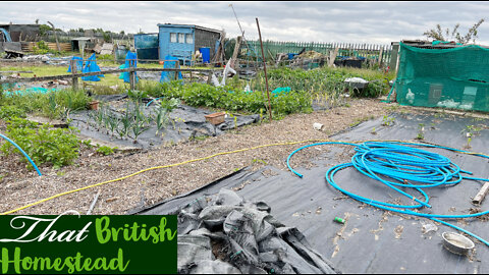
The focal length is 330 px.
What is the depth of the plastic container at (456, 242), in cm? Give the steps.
Endpoints: (441, 235), (474, 246)
Physical size ~ 28.2 cm
Size in the image = sqrt((474 - 441)**2 + (246 - 235)**2) = 35 px
Depth = focal length * physical size / size in the image = 330 * 28.2 / 35 = 265.9 cm
